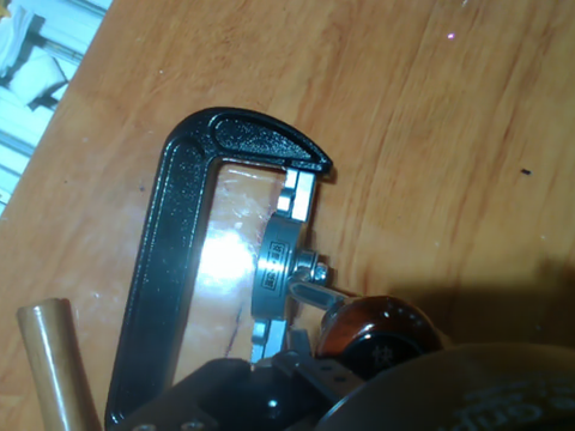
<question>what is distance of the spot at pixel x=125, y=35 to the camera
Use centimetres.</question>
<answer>46.5 centimeters.</answer>
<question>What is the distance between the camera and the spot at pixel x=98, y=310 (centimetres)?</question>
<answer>43.8 centimeters.</answer>
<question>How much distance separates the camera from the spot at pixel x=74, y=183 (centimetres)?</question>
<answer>45.0 centimeters.</answer>
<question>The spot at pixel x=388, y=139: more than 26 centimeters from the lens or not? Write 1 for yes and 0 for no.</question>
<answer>1</answer>
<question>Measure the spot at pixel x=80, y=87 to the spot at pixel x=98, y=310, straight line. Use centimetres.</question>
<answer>19.0 centimeters.</answer>
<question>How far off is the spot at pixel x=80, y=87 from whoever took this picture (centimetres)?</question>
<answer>46.0 centimeters.</answer>
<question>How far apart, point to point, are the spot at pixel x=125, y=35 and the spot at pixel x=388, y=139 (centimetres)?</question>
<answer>24.3 centimeters.</answer>
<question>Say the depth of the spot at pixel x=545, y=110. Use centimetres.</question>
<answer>45.7 centimeters.</answer>
